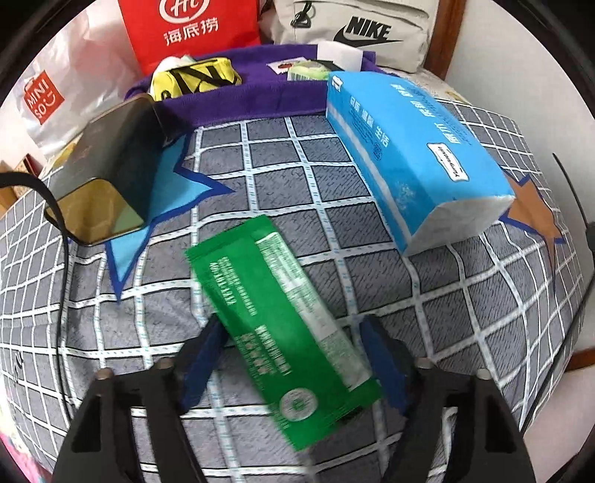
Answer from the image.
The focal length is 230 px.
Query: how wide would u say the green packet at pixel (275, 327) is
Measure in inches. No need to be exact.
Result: Around 2 in across.
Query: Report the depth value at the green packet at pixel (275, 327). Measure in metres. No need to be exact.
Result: Its depth is about 0.11 m.
